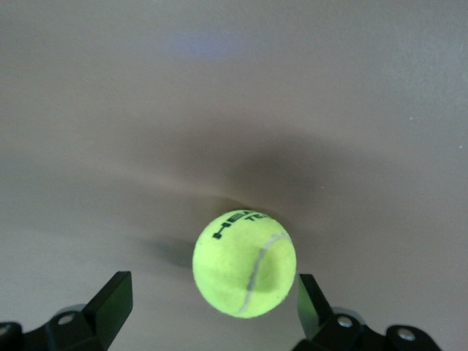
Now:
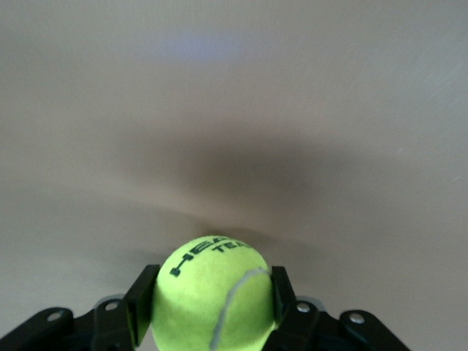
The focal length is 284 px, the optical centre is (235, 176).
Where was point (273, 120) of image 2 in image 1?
[298, 95]
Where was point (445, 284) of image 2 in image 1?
[438, 247]
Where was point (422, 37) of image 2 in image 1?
[427, 28]
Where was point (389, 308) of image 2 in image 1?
[388, 267]
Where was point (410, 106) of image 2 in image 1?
[414, 87]
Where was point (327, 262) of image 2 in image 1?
[337, 223]
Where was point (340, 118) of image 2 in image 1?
[355, 96]
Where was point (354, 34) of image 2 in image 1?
[370, 23]
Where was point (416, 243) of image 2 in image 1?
[414, 209]
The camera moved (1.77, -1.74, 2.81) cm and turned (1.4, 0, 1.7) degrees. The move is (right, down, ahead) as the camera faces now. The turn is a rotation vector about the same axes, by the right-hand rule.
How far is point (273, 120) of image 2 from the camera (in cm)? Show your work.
In image 1: (298, 95)
Lens distortion: small
With the camera's turn undone = (298, 95) rotated by (-1.4, 0, -1.7) degrees = (295, 101)
Shift in x = 295 - 273 = 22 px
Pixels from centre = 295 - 235 = 60 px
Depth = (focal length · move right - pixels from centre · move ahead) / shift = (284 · 1.77 - 60 · 2.81) / 22 = (502.68 - 168.6) / 22 = 334.08 / 22 = 15.2 cm
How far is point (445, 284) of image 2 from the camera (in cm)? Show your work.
In image 1: (438, 247)
Lens distortion: small
With the camera's turn undone = (438, 247) rotated by (-1.4, 0, -1.7) degrees = (441, 248)
Shift in y = 248 - 284 = -36 px
Pixels from centre = 248 - 176 = 72 px
Depth = (focal length · move down - pixels from centre · move ahead) / shift = (284 · (-1.74) - 72 · 2.81) / (-36) = (-494.16 - 202.32) / (-36) = -696.48 / (-36) = 19.3 cm
